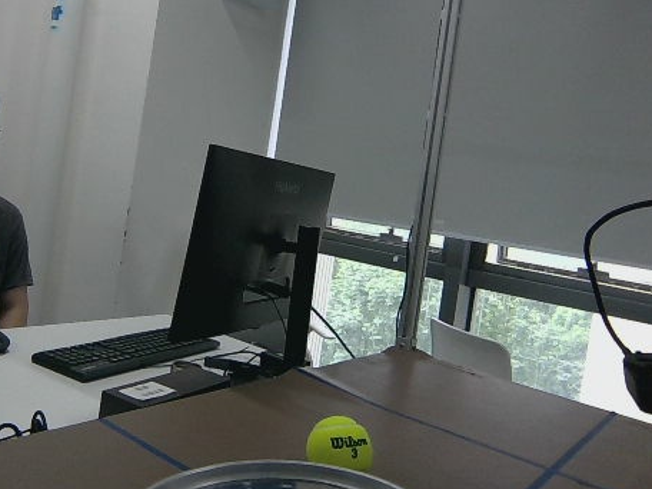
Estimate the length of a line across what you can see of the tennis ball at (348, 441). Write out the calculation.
Real size ≈ 6.4 cm
Opposite edges: (309, 435), (371, 446)
Apparent size = √((371 - 309)² + (446 - 435)²) = 63 px
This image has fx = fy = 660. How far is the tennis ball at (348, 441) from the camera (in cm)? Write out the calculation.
Depth = focal length × real size / apparent size = 660 × 6.4 / 63 = 67.0 cm
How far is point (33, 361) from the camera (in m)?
1.24
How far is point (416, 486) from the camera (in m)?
0.72
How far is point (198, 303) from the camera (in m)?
1.05
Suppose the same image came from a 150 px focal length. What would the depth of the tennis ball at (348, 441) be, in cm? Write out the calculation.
Depth = focal length × real size / apparent size = 150 × 6.4 / 63 = 15.2 cm
